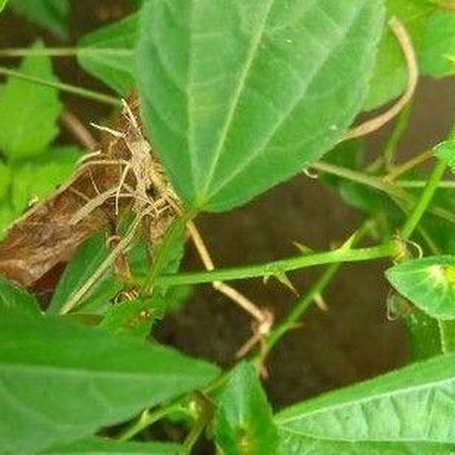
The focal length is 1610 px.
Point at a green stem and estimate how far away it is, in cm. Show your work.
Position in the image: (282, 266)
Endpoints: (159, 284), (394, 248)
Apparent size = sqrt((394 - 159)**2 + (284 - 248)**2) = 238 px
True size ~ 4.6 cm
Depth = focal length * true size / apparent size = 1610 * 4.6 / 238 = 31.1 cm
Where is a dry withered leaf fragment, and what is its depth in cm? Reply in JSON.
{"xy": [85, 212], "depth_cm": 33.6}
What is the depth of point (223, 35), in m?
0.289
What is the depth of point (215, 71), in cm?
29.1
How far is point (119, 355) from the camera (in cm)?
24.6
